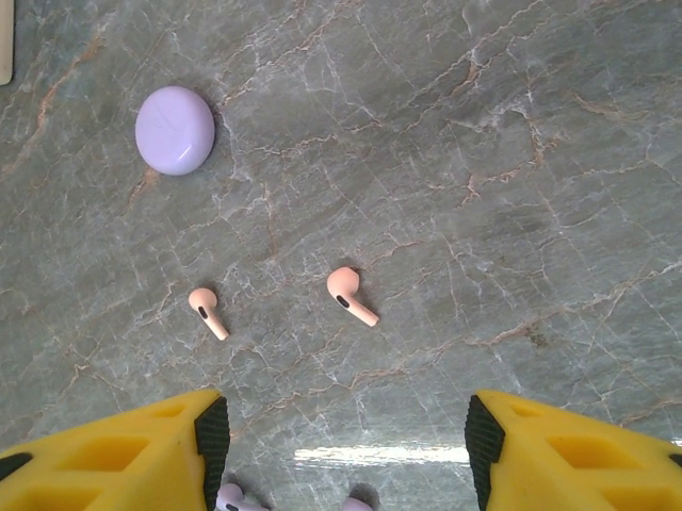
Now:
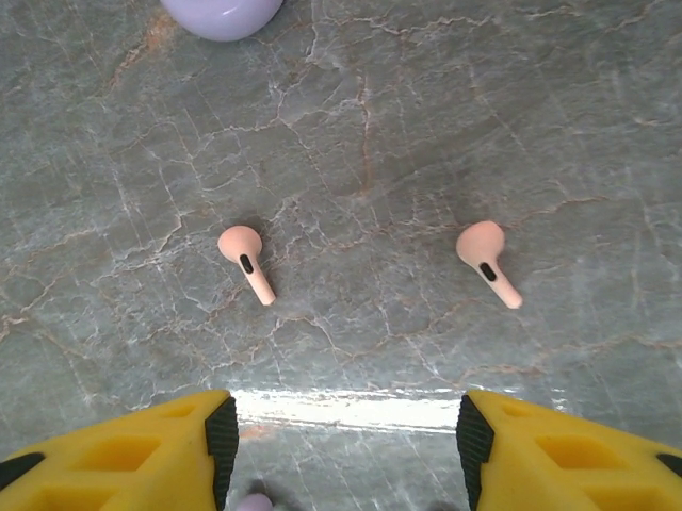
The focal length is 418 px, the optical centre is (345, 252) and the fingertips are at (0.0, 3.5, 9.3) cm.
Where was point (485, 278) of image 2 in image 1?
[343, 306]
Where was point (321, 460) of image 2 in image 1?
[271, 454]
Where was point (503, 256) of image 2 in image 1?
[363, 290]
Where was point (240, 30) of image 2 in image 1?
[189, 166]
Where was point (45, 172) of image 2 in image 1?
[95, 267]
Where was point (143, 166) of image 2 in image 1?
[147, 256]
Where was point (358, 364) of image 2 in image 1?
[285, 378]
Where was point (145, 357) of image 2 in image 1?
[156, 385]
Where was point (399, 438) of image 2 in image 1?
[319, 432]
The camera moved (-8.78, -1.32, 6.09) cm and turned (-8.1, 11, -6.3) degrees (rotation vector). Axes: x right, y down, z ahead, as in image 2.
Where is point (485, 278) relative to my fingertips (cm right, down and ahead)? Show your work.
Same point in image 1: (343, 306)
Lens distortion: small
Corrected for the turn = (343, 306) rotated by (8.1, -11, 6.3) degrees = (259, 242)
Shift in x = 259 - 485 = -226 px
Pixels from centre = 259 - 345 = -86 px
Depth = (focal length * move right - pixels from centre * move ahead) / shift = (418 * (-8.78) - (-86) * 6.09) / (-226) = (-3670.04 - (-523.74)) / (-226) = -3146.3 / (-226) = 13.9 cm
Right of the camera = (x - centre x) * depth / focal length = (485 - 345) * 13.9 / 418 = 4.7 cm
Down from the camera = (y - centre y) * depth / focal length = (278 - 252) * 13.9 / 418 = 0.9 cm
Offset = (right, down, depth) - fingertips = (4.7, 0.9, 13.9) - (0.0, 3.5, 9.3) = (4.7, -2.6, 4.6) cm
Between the fingers? no
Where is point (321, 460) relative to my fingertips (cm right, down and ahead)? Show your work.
Same point in image 1: (271, 454)
Lens distortion: small
Corrected for the turn = (271, 454) rotated by (8.1, -11, 6.3) degrees = (172, 381)
Shift in x = 172 - 321 = -149 px
Pixels from centre = 172 - 345 = -173 px
Depth = (focal length * move right - pixels from centre * move ahead) / shift = (418 * (-8.78) - (-173) * 6.09) / (-149) = (-3670.04 - (-1053.57)) / (-149) = -2616.47 / (-149) = 17.6 cm
Right of the camera = (x - centre x) * depth / focal length = (321 - 345) * 17.6 / 418 = -1.0 cm
Down from the camera = (y - centre y) * depth / focal length = (460 - 252) * 17.6 / 418 = 8.8 cm
Offset = (right, down, depth) - fingertips = (-1.0, 8.8, 17.6) - (0.0, 3.5, 9.3) = (-1.0, 5.3, 8.3) cm
Between the fingers? no
